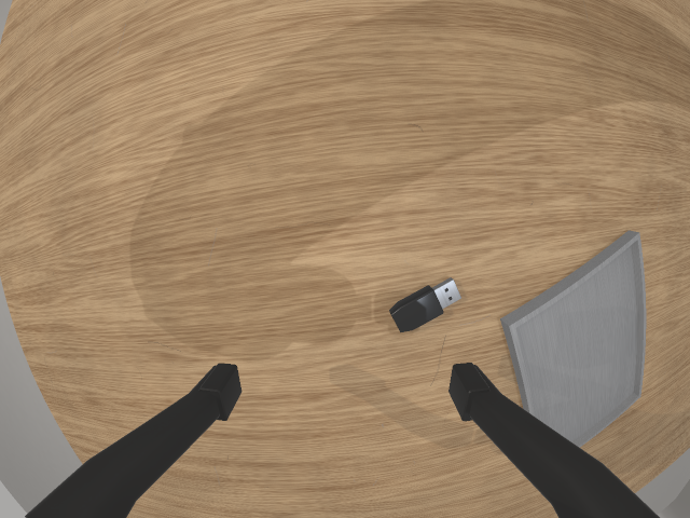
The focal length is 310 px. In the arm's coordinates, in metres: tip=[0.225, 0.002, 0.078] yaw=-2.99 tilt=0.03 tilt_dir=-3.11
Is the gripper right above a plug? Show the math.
Plug: at (424, 305)
Where the gripper would land: (342, 331)
Offset right in the picture ≈ 0.041 m
Offset up in the picture ≈ 0.017 m
Picture right, in the arm's axes = (cos(yaw), sin(yaw)) = (cos(-2.99), sin(-2.99)) = (-0.989, -0.151)
Picture up, in the arm's axes = (-sin(yaw), cos(yaw)) = (0.151, -0.989)
Move = offset right × picture right + offset up × picture up = 0.041 × (-0.989, -0.151) + 0.017 × (0.151, -0.989) = (-0.038, -0.023) m
New position = tip + move = (0.225, 0.002) + (-0.038, -0.023) = (0.187, -0.021) m
Distance to move = √((-0.038)² + (-0.023)²) = 0.044 m
Lined up (within 0.02 m)? 0.044 ≥ 0.02, so no
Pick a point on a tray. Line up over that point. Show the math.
Tray: at (583, 343)
Where the gripper would land: (342, 331)
Offset right in the picture ≈ 0.168 m
Offset up in the picture ≈ -0.024 m
Picture right, in the arm's axes = (cos(yaw), sin(yaw)) = (cos(-2.99), sin(-2.99)) = (-0.989, -0.151)
Picture up, in the arm's axes = (-sin(yaw), cos(yaw)) = (0.151, -0.989)
Move = offset right × picture right + offset up × picture up = 0.168 × (-0.989, -0.151) + (-0.024) × (0.151, -0.989) = (-0.170, -0.002) m
New position = tip + move = (0.225, 0.002) + (-0.170, -0.002) = (0.055, 0.000) m
Distance to move = √((-0.170)² + (-0.002)²) = 0.170 m
Lined up before the move (within 0.02 m)? 0.170 ≥ 0.02, so no
